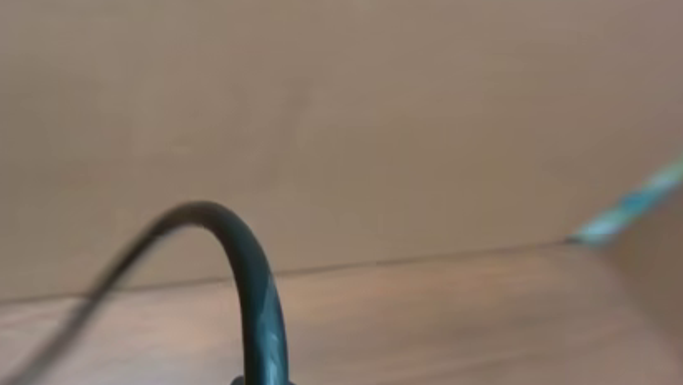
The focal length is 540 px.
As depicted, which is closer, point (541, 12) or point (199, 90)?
point (199, 90)

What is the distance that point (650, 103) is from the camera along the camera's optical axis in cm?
71.1

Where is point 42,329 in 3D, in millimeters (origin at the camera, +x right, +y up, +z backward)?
(-303, -139, -506)

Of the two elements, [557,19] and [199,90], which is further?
[557,19]

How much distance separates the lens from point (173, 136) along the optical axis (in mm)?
430

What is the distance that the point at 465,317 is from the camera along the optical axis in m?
0.790

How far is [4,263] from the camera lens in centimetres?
45.9

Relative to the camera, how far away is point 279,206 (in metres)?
0.571

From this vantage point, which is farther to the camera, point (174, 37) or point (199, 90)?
point (199, 90)

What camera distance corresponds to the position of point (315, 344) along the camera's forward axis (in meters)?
0.645

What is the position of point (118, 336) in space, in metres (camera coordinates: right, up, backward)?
(-0.236, -0.152, -0.539)

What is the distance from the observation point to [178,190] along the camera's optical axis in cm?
48.3

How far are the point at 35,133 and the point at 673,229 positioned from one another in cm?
96.8

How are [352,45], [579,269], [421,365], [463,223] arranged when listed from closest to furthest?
[352,45]
[421,365]
[463,223]
[579,269]

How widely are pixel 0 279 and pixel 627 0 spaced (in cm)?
63.7

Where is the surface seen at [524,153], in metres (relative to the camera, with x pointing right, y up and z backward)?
(0.219, 0.046, -0.690)

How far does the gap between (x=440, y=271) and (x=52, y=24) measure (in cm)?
65.0

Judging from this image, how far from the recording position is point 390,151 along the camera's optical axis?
574 millimetres

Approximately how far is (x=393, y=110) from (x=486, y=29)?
10.4 centimetres

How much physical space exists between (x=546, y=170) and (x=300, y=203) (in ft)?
1.179

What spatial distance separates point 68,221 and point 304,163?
0.742ft

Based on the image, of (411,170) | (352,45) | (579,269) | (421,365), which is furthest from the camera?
(579,269)

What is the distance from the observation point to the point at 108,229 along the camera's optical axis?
48.6 cm
